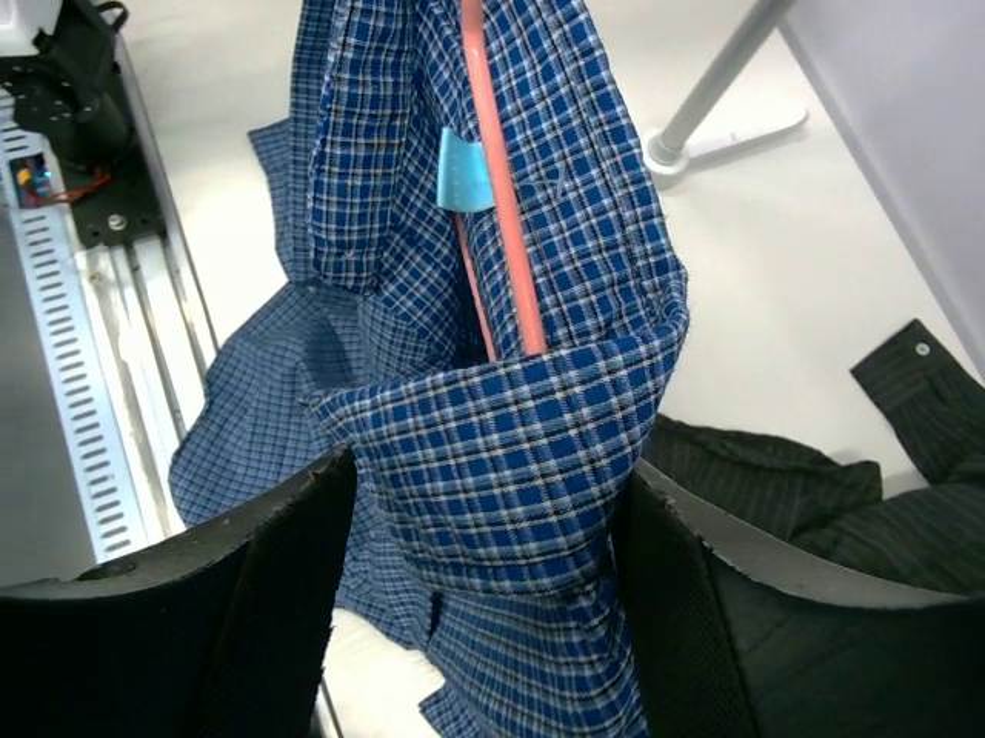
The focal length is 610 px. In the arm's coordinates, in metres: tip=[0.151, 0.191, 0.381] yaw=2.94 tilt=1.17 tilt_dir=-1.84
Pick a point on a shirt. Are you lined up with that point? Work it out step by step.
Shirt: at (508, 446)
Going straight down, the gripper lands at: (477, 455)
Offset right in the image ≈ 0.002 m
Offset up in the image ≈ -0.002 m
Image right, in the arm's axes = (cos(yaw), sin(yaw)) = (cos(2.94), sin(2.94)) = (-0.980, 0.200)
Image up, in the arm's axes = (-sin(yaw), cos(yaw)) = (-0.200, -0.980)
Move = offset right × image right + offset up × image up = 0.002 × (-0.980, 0.200) + (-0.002) × (-0.200, -0.980) = (-0.002, 0.002) m
Goal = tip + move = (0.151, 0.191) + (-0.002, 0.002) = (0.149, 0.193) m
Distance to move = √((-0.002)² + 0.002²) = 0.003 m
Lined up (within 0.02 m)? 0.003 < 0.02, so yes
